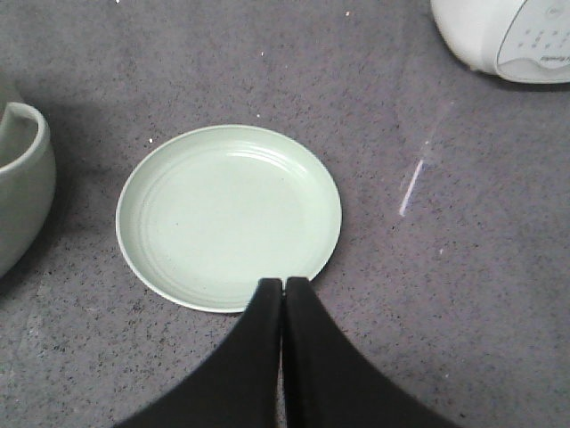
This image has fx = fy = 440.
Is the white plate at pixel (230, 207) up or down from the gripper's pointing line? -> down
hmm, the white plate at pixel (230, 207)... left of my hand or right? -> left
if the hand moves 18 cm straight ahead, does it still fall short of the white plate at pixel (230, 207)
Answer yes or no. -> yes
